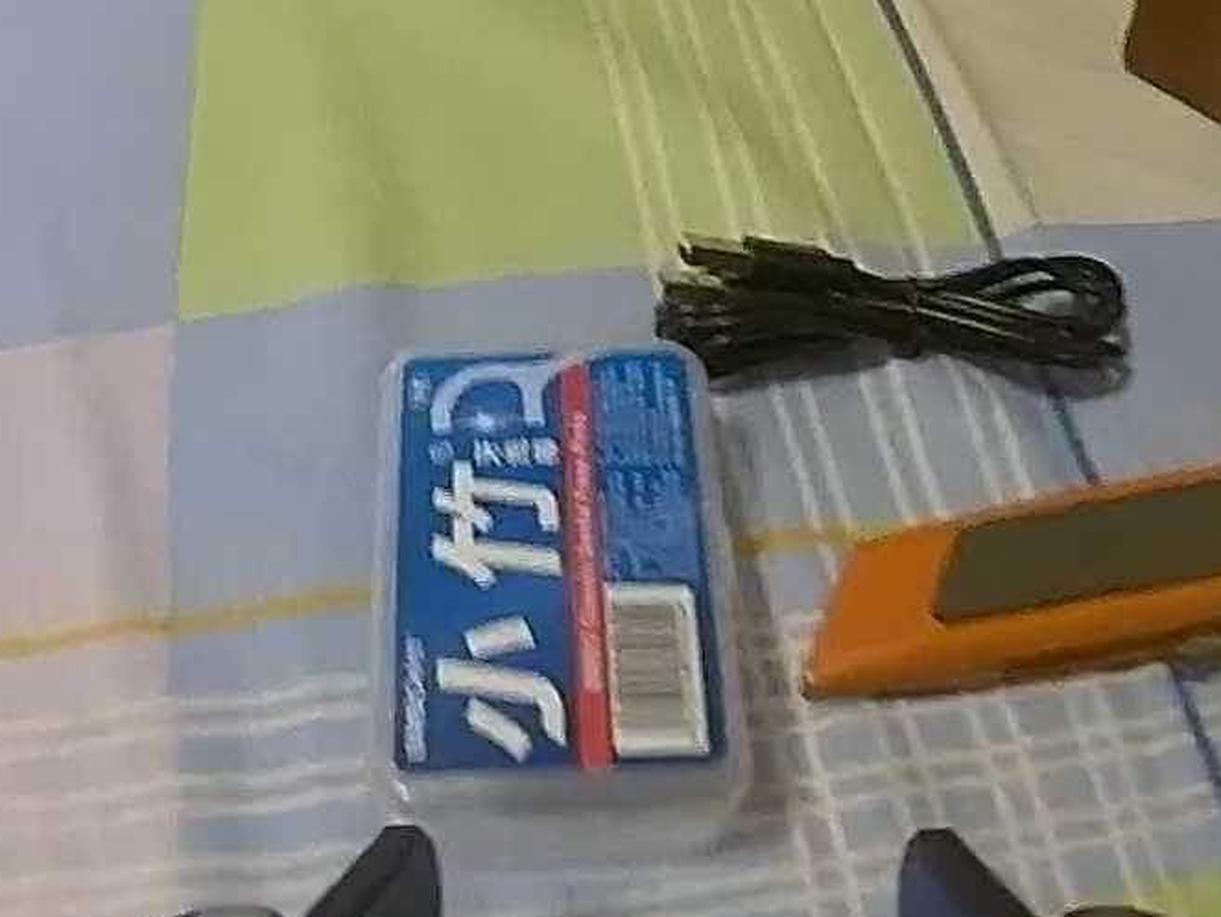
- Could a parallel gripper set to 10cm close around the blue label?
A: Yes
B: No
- A
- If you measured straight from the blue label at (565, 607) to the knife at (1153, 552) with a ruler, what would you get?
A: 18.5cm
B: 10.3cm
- B
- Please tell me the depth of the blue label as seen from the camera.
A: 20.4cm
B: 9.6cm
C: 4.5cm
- A
